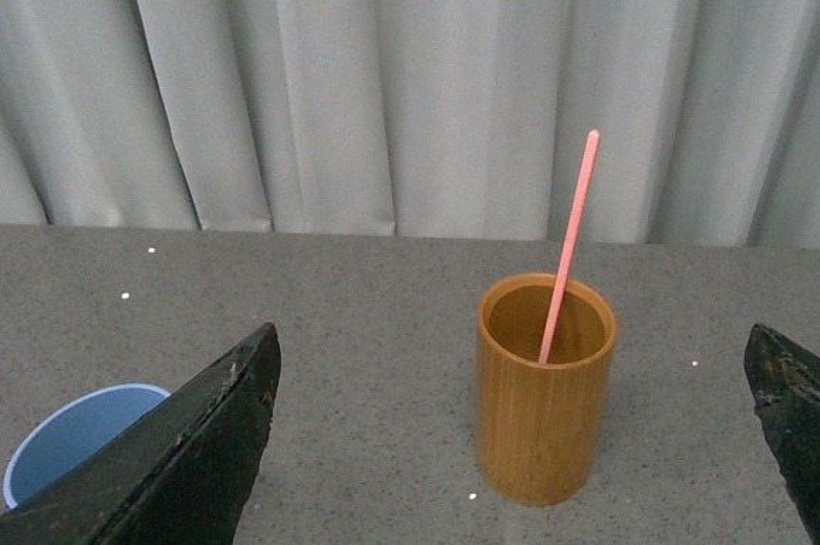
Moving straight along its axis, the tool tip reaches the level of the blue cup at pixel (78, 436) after 0.130 m.
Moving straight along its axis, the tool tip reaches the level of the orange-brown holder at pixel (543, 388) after 0.143 m.
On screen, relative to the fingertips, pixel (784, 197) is higher.
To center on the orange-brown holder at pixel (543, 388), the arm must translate right.
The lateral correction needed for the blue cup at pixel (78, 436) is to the left.
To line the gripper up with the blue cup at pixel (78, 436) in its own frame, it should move 0.217 m to the left and 0.194 m down.
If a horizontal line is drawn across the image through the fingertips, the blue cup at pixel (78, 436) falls below it.
